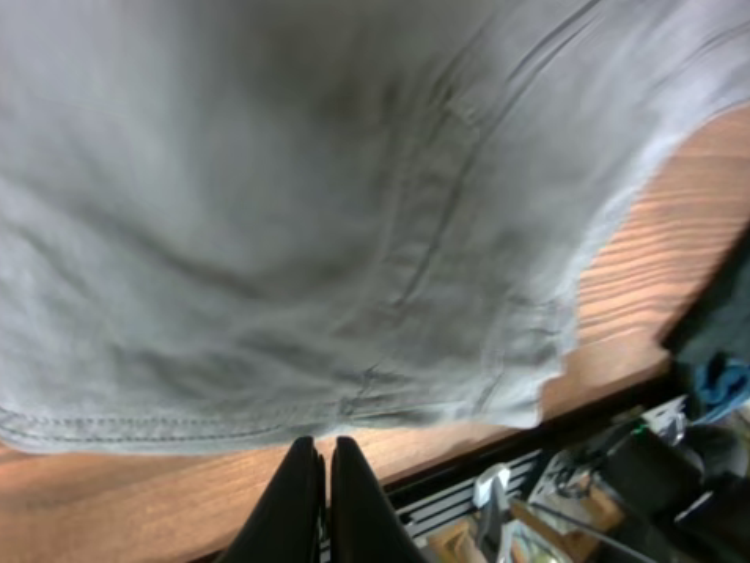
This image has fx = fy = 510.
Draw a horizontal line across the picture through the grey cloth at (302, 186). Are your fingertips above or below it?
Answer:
In the picture, the fingertips are below the grey cloth at (302, 186).
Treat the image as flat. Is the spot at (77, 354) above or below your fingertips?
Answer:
The spot at (77, 354) appears above the fingertips in the image.
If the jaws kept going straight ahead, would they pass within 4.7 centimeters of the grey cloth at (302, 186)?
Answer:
Yes.
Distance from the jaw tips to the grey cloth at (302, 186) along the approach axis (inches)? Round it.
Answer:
3 inches along the approach axis.
